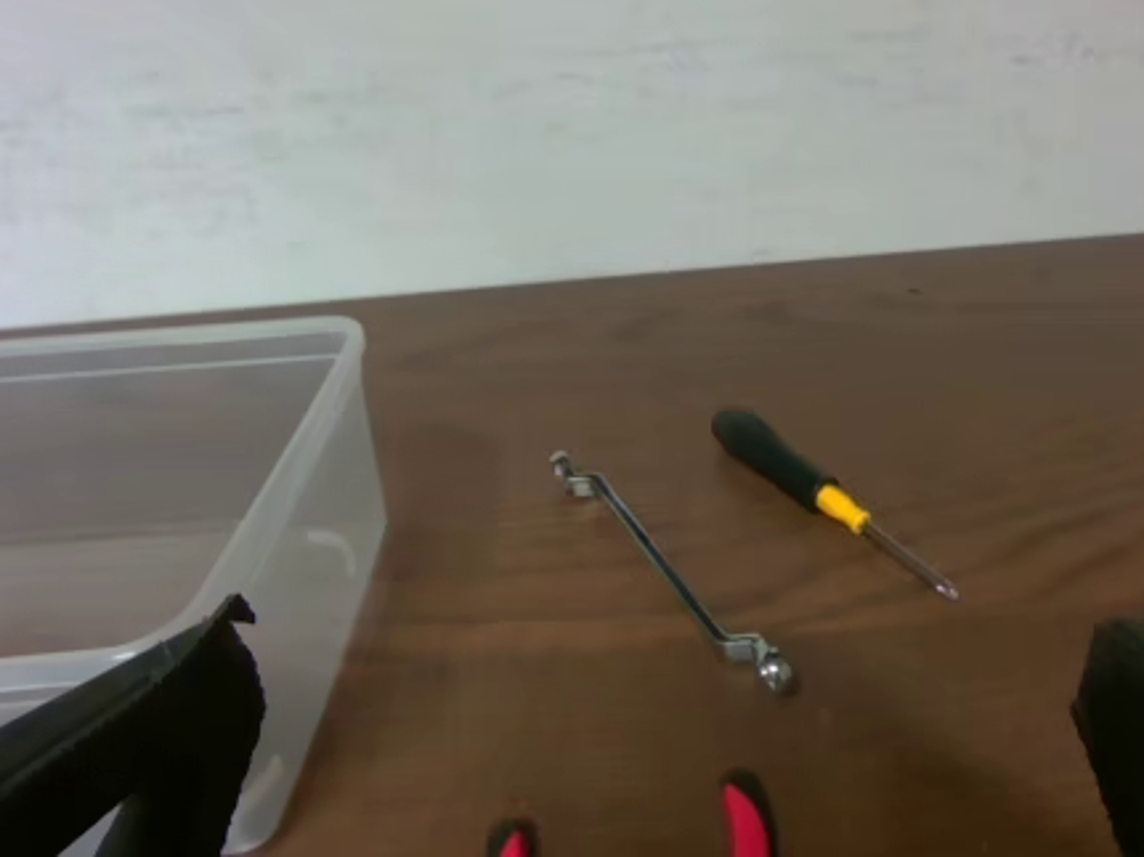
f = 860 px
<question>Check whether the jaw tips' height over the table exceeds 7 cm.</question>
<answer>yes</answer>
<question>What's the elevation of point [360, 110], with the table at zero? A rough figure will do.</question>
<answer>It's 14 cm up.</answer>
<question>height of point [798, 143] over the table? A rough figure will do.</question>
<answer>It's 9 cm up.</answer>
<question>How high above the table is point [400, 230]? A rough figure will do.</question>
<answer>Its height is 5 cm.</answer>
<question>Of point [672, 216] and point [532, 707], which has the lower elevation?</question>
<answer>Point [532, 707] is lower.</answer>
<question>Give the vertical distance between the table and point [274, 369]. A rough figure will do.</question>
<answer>It's 9 cm up.</answer>
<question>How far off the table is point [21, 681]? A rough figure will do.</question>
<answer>It's 10 cm up.</answer>
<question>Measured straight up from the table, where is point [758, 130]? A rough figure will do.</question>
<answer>Its height is 10 cm.</answer>
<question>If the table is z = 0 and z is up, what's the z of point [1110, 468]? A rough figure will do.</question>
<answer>It's 0 cm up.</answer>
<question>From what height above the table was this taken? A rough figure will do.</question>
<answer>The camera is at 25 cm.</answer>
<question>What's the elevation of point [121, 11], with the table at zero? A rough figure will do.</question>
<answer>It's 20 cm up.</answer>
